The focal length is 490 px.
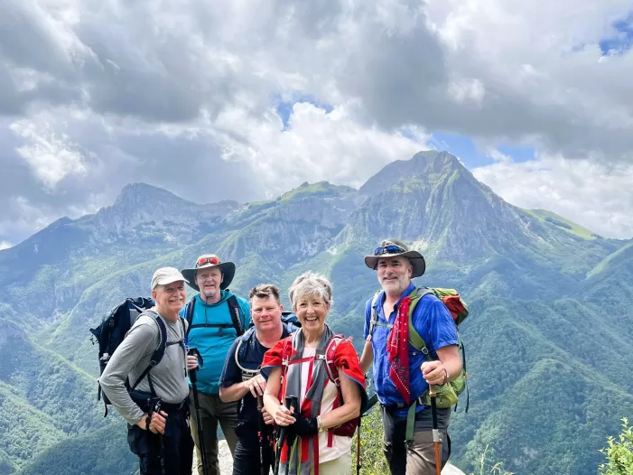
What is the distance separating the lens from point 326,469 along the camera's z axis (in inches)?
174

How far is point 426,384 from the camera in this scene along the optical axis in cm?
497

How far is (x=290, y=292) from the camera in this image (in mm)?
4892

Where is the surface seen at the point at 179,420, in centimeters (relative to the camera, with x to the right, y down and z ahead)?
(-161, 215, 574)

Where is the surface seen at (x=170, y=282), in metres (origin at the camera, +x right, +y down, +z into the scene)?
(-1.65, 0.51, 5.55)

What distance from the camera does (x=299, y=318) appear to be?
181 inches

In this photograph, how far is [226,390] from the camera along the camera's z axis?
5.51 meters

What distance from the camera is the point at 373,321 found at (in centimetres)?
555

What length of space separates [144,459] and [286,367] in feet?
7.65

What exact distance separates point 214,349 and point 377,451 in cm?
539

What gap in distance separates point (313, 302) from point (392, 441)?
6.43ft

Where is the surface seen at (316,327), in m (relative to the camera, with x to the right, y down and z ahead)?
(0.00, 0.84, 4.55)

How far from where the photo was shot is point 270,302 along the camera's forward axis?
18.1ft

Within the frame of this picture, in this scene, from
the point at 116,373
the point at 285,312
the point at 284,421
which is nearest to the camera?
the point at 284,421

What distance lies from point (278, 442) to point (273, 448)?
0.79 metres

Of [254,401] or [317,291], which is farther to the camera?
[254,401]

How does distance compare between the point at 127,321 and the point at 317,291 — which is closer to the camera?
the point at 317,291

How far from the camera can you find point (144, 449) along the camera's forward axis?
18.1ft

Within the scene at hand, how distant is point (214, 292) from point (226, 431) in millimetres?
1950

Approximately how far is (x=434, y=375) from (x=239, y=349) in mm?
2258

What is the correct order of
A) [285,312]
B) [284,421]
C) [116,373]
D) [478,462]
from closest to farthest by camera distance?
1. [284,421]
2. [116,373]
3. [285,312]
4. [478,462]

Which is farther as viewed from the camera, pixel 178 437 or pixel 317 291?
pixel 178 437

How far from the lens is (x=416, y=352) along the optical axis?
16.5ft
